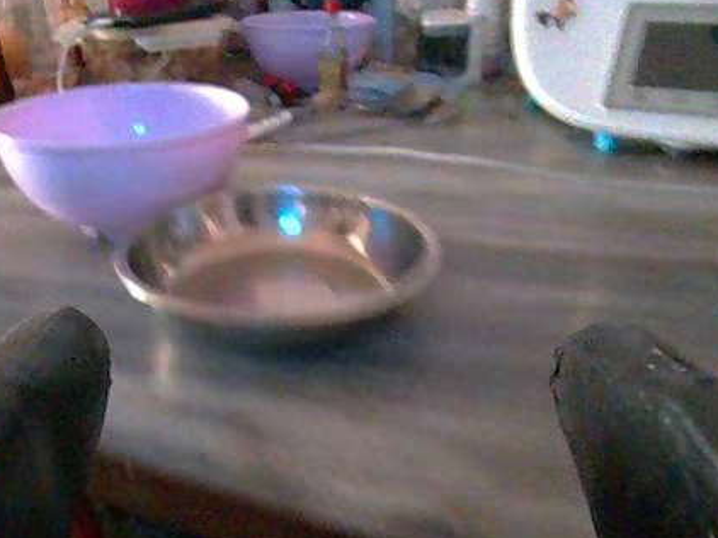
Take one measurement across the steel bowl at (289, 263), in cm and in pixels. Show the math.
Real size ≈ 14.1 cm
Edge pixels: (114, 263), (439, 263)
Size in the image = 439 − 114 = 325 px
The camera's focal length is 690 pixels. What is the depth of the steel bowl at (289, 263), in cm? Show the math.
Distance from the camera = focal length × real size ÷ size in the image = 690 × 14.1 ÷ 325 = 29.9 cm
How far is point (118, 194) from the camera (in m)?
0.340
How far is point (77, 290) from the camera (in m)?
0.339
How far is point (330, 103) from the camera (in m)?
0.664
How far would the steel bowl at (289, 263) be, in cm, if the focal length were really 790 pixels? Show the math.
Distance from the camera = focal length × real size ÷ size in the image = 790 × 14.1 ÷ 325 = 34.3 cm
